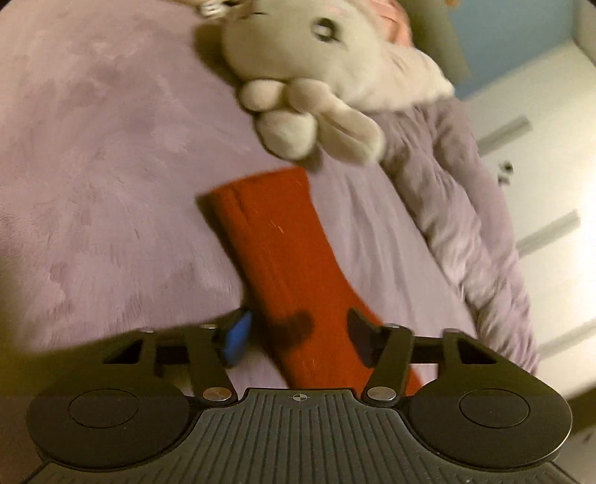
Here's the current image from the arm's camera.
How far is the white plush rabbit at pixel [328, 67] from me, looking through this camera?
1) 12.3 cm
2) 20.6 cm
2
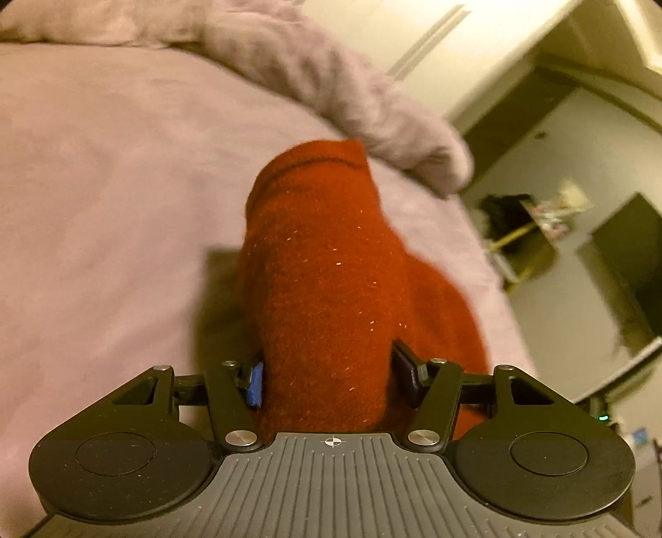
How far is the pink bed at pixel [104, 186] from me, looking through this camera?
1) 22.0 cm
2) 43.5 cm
1
